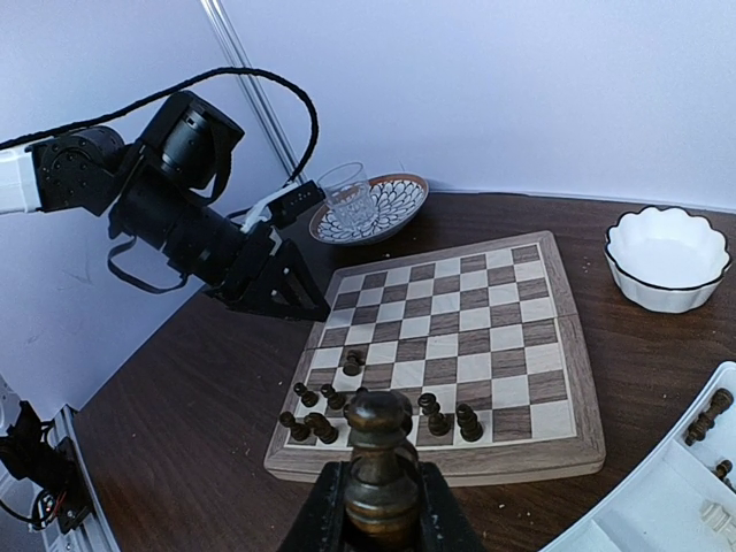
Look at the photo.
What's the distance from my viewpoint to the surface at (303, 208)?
About 36.1 cm
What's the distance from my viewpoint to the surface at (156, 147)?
About 26.0 cm
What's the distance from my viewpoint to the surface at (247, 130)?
About 81.2 cm
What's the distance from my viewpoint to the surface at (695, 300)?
About 27.7 cm
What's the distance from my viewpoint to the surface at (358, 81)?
About 63.6 cm
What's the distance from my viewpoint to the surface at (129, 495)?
About 35.9 cm
